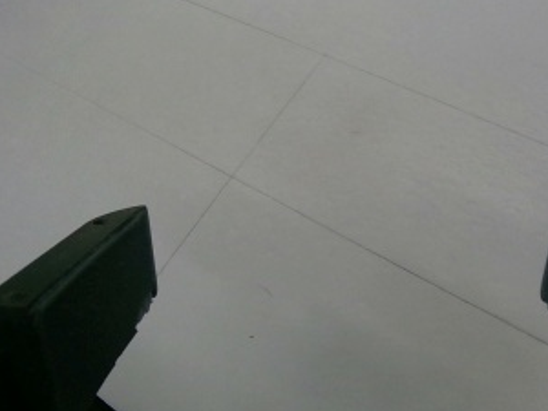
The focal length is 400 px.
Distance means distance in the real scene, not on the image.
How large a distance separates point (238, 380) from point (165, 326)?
1.56 inches

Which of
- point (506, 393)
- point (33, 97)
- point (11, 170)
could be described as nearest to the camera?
point (506, 393)

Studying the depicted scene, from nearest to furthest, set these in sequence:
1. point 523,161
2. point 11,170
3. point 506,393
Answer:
point 506,393 < point 523,161 < point 11,170

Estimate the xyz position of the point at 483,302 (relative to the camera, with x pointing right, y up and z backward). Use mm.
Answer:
(89, -41, -160)

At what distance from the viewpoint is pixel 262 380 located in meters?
0.161

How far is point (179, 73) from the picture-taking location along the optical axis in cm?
23.6

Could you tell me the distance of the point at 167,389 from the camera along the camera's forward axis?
6.49 inches

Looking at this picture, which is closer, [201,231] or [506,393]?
[506,393]

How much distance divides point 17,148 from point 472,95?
24.8 centimetres

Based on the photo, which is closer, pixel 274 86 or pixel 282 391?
pixel 282 391

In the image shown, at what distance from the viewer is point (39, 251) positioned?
199 millimetres

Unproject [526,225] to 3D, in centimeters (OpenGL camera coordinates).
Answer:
(11.6, -0.9, -17.1)

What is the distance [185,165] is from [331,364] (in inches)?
4.72

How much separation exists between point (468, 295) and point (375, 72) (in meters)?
0.129

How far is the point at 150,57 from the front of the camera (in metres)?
0.244

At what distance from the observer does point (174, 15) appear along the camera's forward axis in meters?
0.257

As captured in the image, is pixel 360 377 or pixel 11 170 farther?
pixel 11 170

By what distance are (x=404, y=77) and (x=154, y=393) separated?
19.6cm

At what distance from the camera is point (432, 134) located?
7.74 inches

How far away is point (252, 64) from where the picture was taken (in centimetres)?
23.1

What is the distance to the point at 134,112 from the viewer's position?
0.746 ft

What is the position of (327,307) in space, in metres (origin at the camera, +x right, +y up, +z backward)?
(0.023, -0.044, -0.169)

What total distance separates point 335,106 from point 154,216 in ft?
0.357
